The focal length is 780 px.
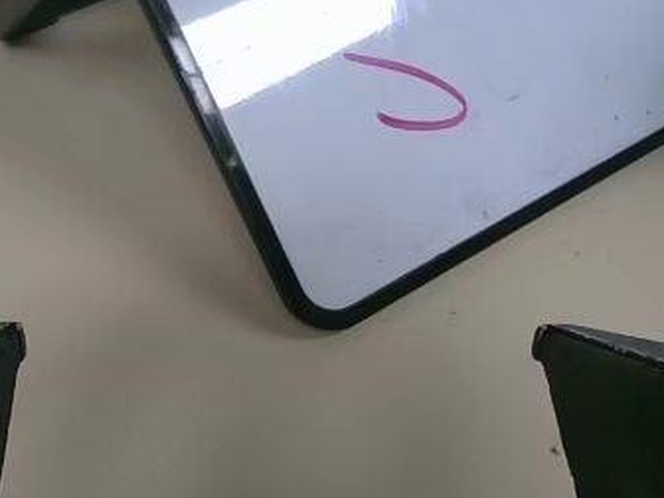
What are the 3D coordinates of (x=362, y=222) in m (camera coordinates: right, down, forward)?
(0.006, -0.006, 0.174)

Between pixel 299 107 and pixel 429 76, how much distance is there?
1.33 inches

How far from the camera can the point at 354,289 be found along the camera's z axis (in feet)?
0.564

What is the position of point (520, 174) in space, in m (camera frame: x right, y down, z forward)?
(0.044, -0.017, 0.193)

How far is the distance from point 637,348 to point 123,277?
0.114 m

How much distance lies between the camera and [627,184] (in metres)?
0.208

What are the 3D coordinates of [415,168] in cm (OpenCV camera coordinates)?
(1.8, -1.8, 18.1)

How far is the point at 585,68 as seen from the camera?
20.4cm

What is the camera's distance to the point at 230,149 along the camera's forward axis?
16.2 centimetres

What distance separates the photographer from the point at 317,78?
173 millimetres

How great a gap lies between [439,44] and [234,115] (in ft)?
0.176

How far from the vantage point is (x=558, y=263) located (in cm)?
19.1

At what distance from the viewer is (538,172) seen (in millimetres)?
196

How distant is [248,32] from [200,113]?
21 mm

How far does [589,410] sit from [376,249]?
84 millimetres

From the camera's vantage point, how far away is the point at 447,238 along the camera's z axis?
18.3 cm

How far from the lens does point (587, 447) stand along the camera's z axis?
0.313 ft

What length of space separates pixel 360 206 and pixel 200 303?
4.1 cm
